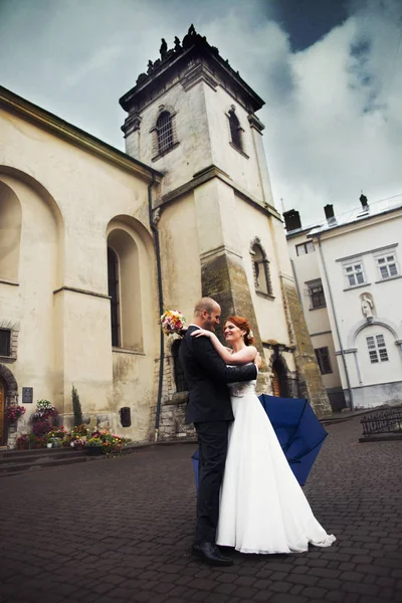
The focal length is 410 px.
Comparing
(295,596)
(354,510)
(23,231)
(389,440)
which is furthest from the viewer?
(23,231)

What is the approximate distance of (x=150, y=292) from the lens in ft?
63.1

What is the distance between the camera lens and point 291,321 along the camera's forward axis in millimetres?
20484

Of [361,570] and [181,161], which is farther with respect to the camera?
[181,161]

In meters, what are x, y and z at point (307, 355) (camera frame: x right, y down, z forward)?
(5.21, 2.64, 20.25)

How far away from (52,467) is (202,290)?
30.2 ft

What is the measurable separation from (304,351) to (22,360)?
12.8 metres

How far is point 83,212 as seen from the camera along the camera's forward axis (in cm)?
1655

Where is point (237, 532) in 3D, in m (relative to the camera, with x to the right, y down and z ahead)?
(0.29, 1.81, 3.23)

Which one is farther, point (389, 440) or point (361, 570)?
point (389, 440)

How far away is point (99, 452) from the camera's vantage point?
12234mm

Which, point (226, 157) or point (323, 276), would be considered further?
point (323, 276)

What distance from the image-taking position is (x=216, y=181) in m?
18.3

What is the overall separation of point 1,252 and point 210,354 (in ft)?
44.6

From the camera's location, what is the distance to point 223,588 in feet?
8.67

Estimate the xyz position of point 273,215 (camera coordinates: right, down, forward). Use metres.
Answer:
(3.95, -4.66, 22.33)

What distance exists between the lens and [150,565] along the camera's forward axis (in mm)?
3162

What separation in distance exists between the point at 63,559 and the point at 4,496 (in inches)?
150

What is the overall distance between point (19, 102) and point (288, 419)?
52.3ft

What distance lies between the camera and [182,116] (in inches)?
840

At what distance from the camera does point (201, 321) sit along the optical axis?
381cm

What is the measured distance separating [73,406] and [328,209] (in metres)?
26.3

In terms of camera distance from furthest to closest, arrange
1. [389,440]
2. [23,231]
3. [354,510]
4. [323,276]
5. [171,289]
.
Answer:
[323,276]
[171,289]
[23,231]
[389,440]
[354,510]
